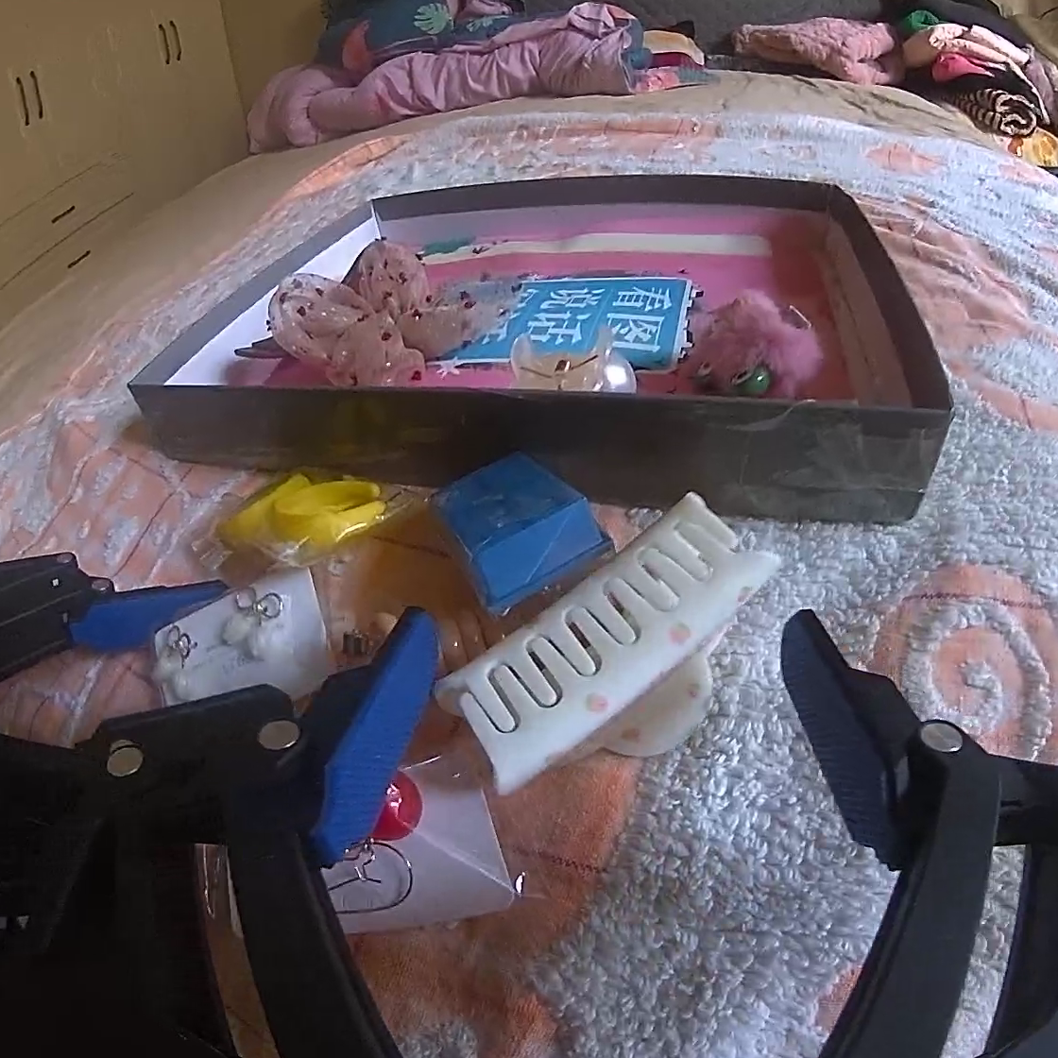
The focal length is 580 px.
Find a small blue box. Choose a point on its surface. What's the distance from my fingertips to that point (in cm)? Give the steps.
Where the fingertips would meet: pixel (615, 631), depth ~ 12.9 cm
Small blue box: pixel (522, 526), depth ~ 12.4 cm
Ahead = object depth - fingertip depth = 12.4 - 12.9 = -0.5 cm
Right of the fingertips ~ -2.0 cm
Down from the fingertips ~ -2.5 cm
Distance = sqrt(ahead**2 + right**2 + down**2) = sqrt((-0.5)**2 + (-2.0)**2 + (-2.5)**2) = 3.2 cm
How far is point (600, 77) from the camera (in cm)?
100.6
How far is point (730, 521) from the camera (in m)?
0.162
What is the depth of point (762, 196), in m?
0.300
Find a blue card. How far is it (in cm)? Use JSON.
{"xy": [559, 313], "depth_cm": 24.8}
